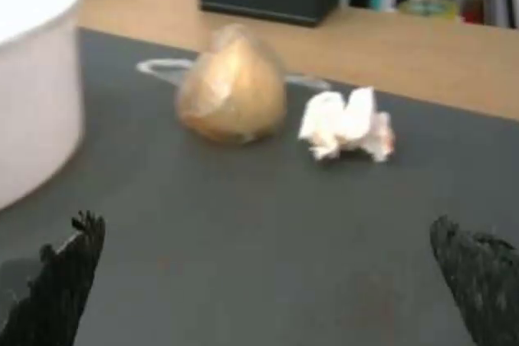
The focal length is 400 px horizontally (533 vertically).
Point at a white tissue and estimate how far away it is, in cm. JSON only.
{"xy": [335, 128], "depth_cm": 31.1}
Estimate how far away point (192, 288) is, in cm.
23.5
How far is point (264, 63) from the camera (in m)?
0.328
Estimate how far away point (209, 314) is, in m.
0.222
